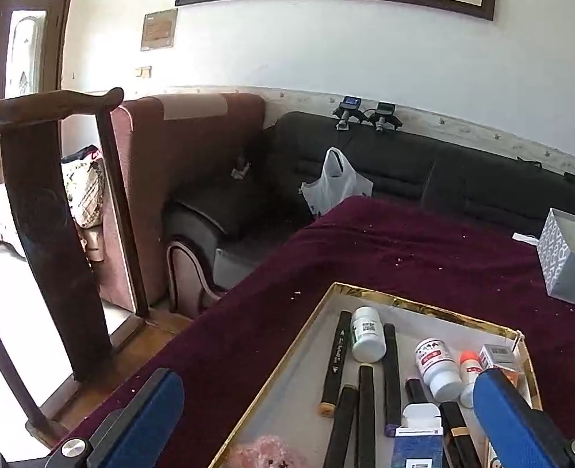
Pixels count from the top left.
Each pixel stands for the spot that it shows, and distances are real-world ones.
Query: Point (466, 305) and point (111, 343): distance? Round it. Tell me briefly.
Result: Best guess: 0.7 metres.
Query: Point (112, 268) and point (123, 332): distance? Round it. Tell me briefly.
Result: Best guess: 0.8 metres.
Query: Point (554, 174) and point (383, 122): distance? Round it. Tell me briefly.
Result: Best guess: 0.9 metres.
